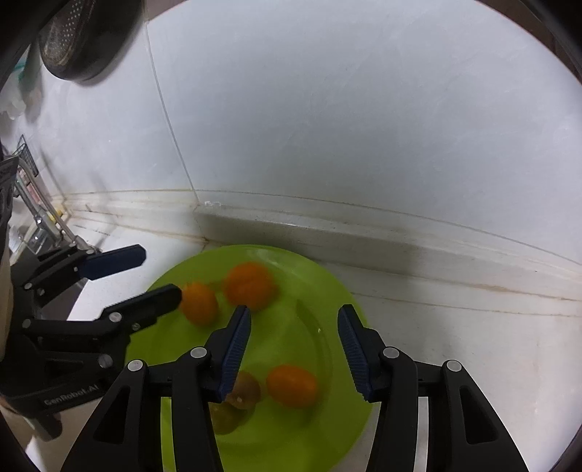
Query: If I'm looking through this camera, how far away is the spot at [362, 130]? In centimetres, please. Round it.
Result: 13 cm
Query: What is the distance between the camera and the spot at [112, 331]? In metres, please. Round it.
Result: 0.07 m
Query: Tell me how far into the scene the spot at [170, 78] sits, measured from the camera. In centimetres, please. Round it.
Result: 12 cm
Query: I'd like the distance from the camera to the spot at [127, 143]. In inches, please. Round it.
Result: 7 in
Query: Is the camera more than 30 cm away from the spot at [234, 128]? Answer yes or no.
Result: No
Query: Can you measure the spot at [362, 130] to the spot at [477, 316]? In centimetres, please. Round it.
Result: 20 cm
